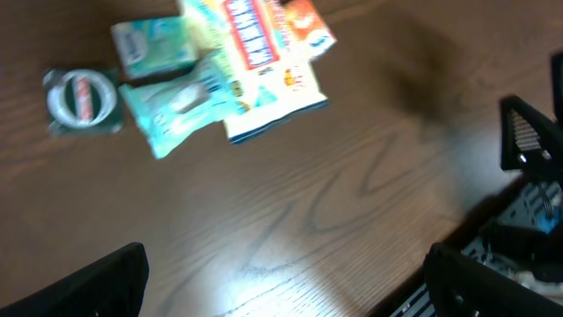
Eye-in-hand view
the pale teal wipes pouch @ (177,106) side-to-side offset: 4.4 in left.
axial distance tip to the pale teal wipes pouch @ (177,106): 8.9 in.
